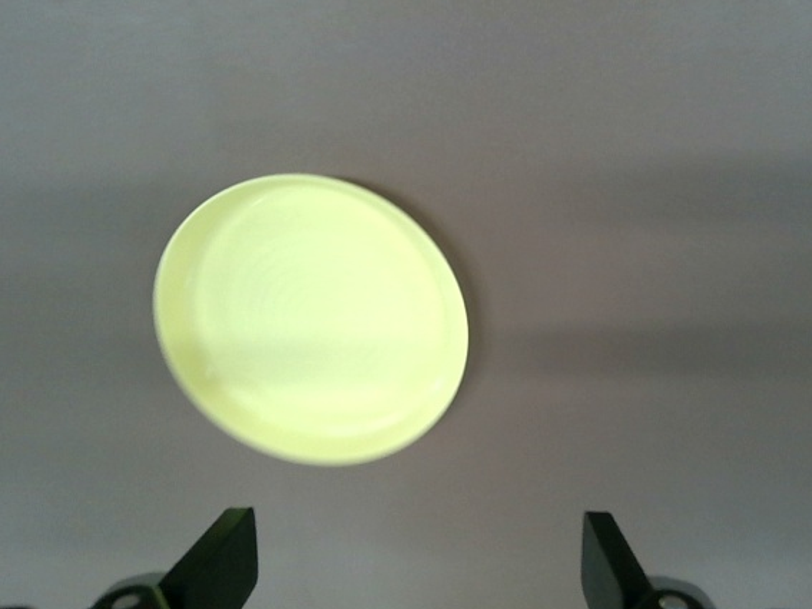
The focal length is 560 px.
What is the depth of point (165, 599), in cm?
11.2
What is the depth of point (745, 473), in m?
0.37
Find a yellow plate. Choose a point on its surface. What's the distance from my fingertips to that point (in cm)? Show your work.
Where the fingertips would meet: at (425, 525), depth ≈ 16.4 cm
Yellow plate: at (310, 314), depth ≈ 33.8 cm
Forward = object depth − fingertip depth = 33.8 − 16.4 = 17.4 cm
Right of the fingertips ≈ -8.2 cm
Down from the fingertips ≈ -6.5 cm
Distance = √(forward² + right² + down²) = √(17.4² + (-8.2)² + (-6.5)²) = 20.3 cm
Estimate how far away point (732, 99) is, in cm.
28.0
